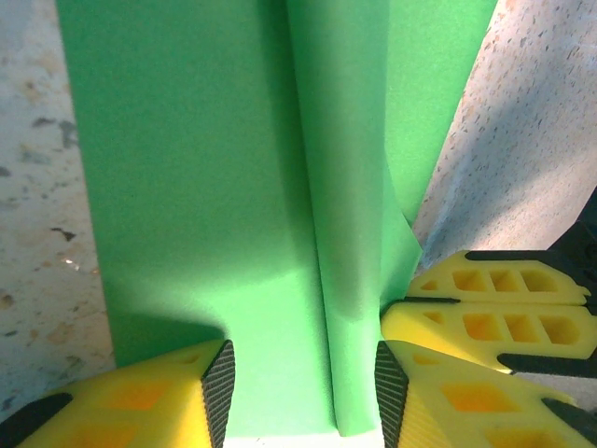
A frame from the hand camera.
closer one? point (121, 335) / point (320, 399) point (121, 335)
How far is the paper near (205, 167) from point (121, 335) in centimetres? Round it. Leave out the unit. 4
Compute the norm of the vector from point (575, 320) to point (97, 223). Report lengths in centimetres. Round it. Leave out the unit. 13
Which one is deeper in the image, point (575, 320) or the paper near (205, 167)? point (575, 320)
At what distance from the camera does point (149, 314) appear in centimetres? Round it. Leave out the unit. 7
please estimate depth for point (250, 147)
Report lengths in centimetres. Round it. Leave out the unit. 7
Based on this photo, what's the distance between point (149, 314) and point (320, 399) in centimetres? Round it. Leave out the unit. 10
